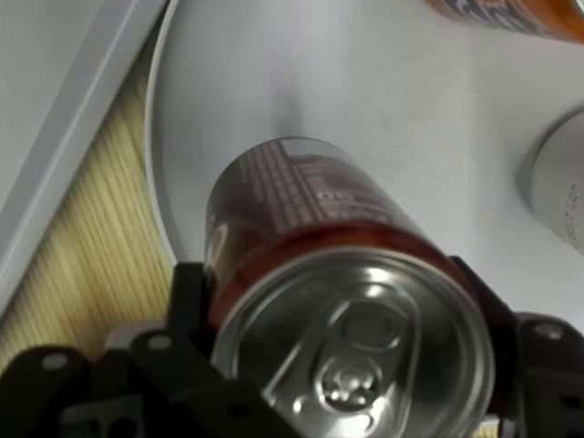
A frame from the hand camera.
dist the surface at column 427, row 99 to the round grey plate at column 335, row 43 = 1.7in
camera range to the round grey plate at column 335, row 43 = 9.9in
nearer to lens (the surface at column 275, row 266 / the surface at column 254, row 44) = the surface at column 275, row 266
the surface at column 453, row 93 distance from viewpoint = 10.5in
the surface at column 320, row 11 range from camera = 9.7in
